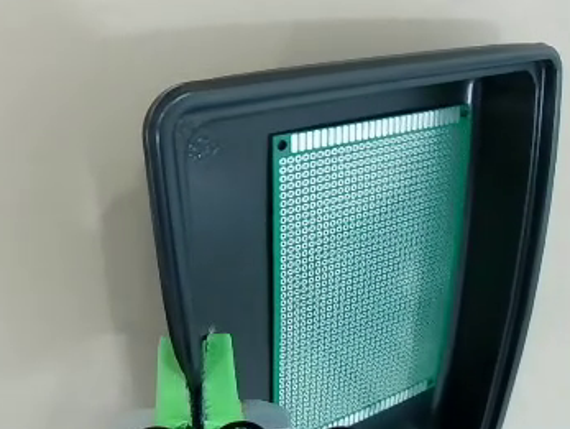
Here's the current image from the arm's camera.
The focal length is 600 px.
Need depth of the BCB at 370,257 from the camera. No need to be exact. roughly 18 centimeters
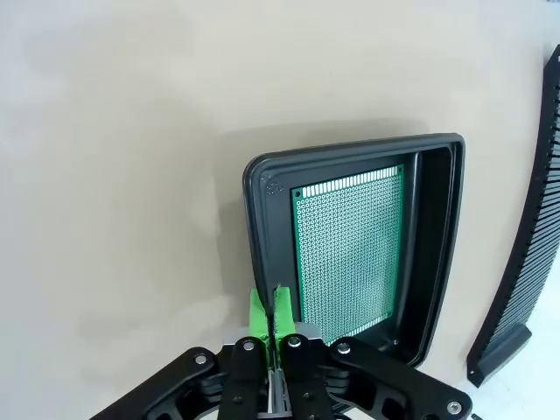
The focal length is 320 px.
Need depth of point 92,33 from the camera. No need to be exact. roughly 10 centimeters
